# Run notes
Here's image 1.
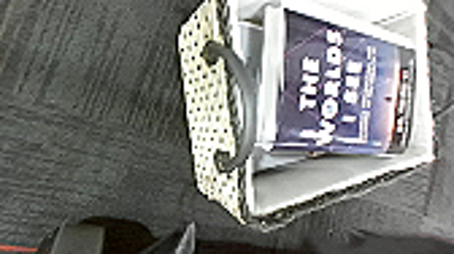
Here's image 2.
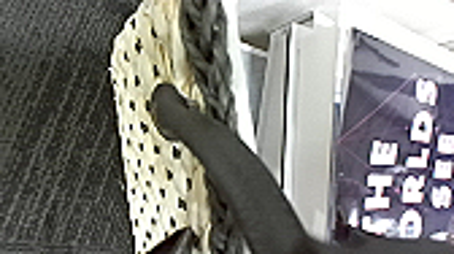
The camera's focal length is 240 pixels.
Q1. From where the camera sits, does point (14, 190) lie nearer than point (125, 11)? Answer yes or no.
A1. yes

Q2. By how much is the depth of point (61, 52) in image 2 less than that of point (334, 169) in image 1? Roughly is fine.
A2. 20 centimeters

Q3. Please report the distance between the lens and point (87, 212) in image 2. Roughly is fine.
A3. 21 centimeters

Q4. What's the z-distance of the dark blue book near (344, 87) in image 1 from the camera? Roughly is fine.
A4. 31 centimeters

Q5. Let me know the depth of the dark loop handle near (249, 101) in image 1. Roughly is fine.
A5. 22 centimeters

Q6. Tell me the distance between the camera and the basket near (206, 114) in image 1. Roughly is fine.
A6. 34 centimeters

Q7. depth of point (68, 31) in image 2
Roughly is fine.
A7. 20 centimeters

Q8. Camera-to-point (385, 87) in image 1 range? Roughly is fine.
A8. 34 centimeters

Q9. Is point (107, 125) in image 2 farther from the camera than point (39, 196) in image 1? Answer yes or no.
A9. no

